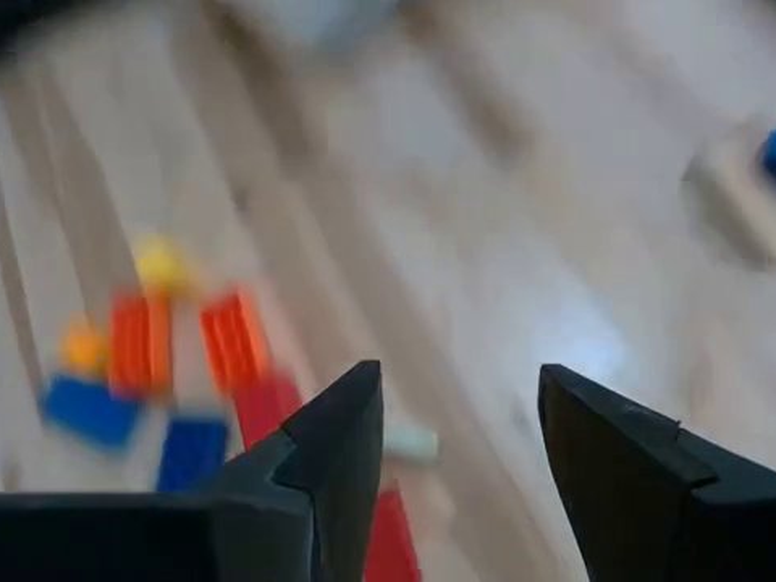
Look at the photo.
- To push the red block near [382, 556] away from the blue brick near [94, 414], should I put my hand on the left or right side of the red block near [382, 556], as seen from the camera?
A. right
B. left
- B
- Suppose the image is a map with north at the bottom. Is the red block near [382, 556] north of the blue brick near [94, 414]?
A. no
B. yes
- B
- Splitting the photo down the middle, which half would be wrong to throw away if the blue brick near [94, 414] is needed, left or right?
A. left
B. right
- A
